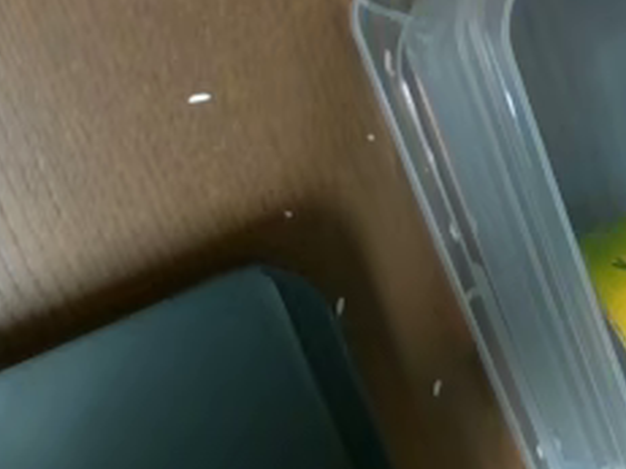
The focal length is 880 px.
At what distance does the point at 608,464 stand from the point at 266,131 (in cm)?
15.1

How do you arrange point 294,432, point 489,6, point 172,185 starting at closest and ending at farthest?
point 489,6
point 172,185
point 294,432

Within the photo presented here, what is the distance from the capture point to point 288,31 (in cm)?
29.4

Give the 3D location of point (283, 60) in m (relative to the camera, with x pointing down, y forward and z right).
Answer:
(-0.058, 0.295, -0.010)

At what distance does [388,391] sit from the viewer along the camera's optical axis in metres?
0.326

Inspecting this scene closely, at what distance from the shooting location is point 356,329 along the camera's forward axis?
31.9 cm

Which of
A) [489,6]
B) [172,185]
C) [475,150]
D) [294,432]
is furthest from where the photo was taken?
[294,432]

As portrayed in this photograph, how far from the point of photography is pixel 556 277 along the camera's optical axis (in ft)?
0.716

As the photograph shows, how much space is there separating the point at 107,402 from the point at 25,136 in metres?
0.092

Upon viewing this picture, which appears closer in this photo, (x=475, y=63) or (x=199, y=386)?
(x=475, y=63)

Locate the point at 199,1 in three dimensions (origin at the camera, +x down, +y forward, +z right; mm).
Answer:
(-76, 285, -37)

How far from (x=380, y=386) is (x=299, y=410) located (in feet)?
0.103

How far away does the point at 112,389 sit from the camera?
0.300 metres

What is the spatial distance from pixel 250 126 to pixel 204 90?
0.063 ft

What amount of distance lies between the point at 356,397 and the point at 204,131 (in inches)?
4.30

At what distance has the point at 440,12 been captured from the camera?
0.846 feet

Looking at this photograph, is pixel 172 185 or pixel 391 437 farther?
pixel 391 437

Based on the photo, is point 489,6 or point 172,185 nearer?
point 489,6

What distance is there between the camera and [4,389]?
11.44 inches

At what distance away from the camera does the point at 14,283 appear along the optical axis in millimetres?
289

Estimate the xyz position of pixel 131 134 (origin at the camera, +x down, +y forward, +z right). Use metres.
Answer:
(-0.033, 0.289, -0.059)

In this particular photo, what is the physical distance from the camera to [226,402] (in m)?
0.310

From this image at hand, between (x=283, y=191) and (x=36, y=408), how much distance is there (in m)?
0.108
